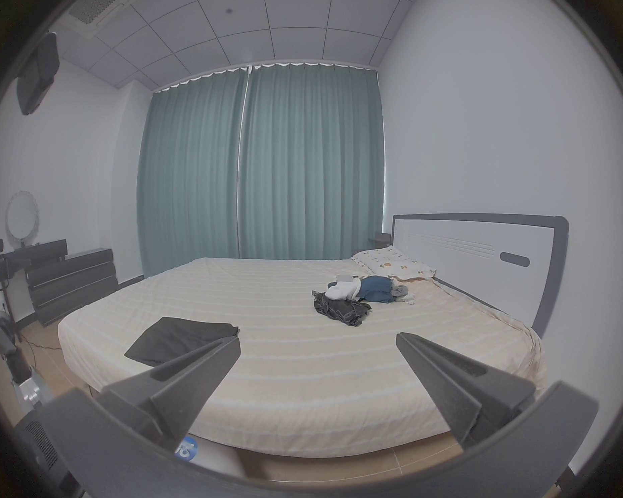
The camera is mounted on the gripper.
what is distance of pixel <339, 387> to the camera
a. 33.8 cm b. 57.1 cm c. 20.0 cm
a.

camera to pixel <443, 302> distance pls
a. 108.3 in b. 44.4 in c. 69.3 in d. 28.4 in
d.

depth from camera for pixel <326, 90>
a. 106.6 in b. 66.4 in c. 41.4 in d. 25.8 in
b.

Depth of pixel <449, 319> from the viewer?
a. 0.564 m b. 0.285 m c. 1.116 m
a.

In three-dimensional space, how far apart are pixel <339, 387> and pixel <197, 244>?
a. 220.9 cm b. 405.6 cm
a.

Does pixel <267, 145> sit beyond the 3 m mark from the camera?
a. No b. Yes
a.

